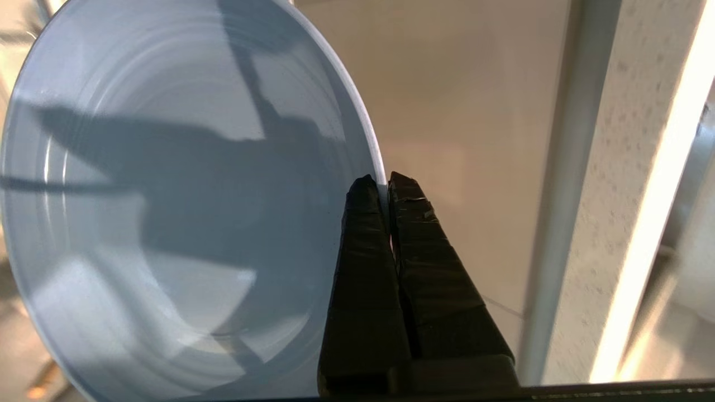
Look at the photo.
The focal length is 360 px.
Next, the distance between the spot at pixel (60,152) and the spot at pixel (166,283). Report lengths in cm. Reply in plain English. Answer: Straight-line distance, the spot at pixel (60,152) to the spot at pixel (166,283): 8.0 cm.
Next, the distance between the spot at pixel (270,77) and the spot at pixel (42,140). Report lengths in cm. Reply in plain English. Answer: Straight-line distance, the spot at pixel (270,77) to the spot at pixel (42,140): 11.6 cm.
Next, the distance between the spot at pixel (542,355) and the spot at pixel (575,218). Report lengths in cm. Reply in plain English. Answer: Straight-line distance, the spot at pixel (542,355) to the spot at pixel (575,218): 14.2 cm.
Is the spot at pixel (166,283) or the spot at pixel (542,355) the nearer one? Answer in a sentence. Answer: From the camera's viewpoint, the closer of the spot at pixel (166,283) and the spot at pixel (542,355) is the spot at pixel (166,283).
